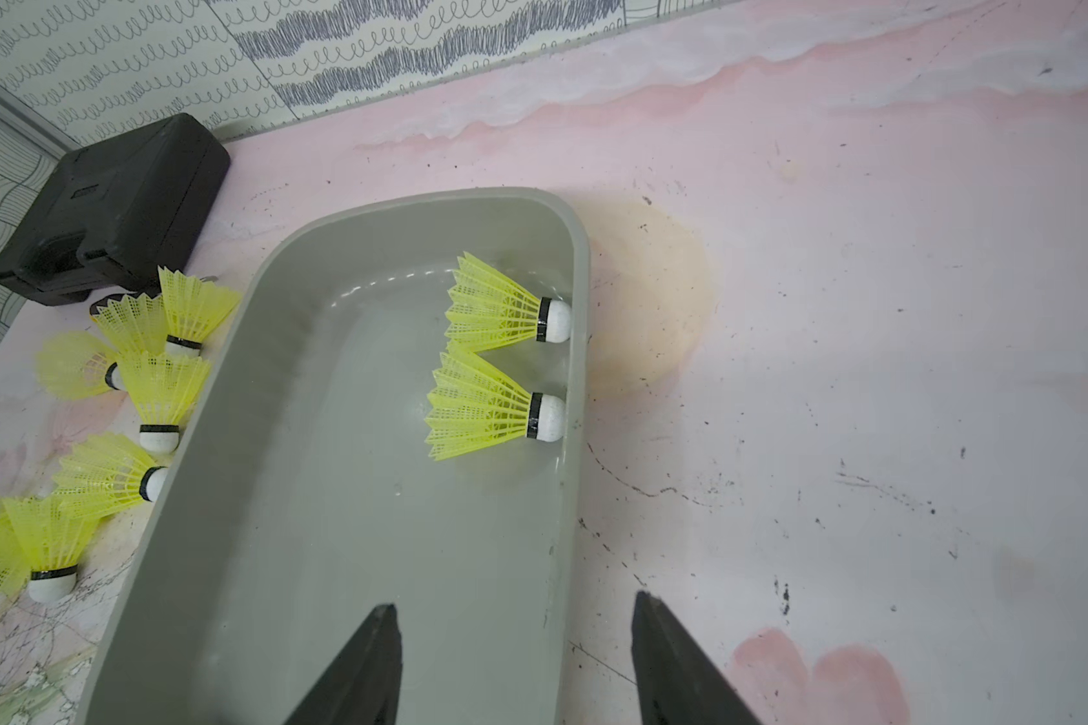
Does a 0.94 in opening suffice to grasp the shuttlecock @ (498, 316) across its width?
No
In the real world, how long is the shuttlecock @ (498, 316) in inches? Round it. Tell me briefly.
It measures roughly 3 in.
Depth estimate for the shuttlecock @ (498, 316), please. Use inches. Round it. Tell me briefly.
Roughly 10 in.
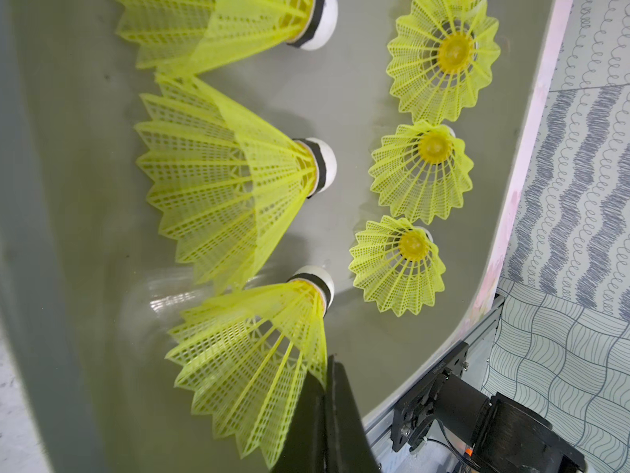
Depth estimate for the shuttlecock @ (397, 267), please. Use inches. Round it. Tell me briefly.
Roughly 8 in.
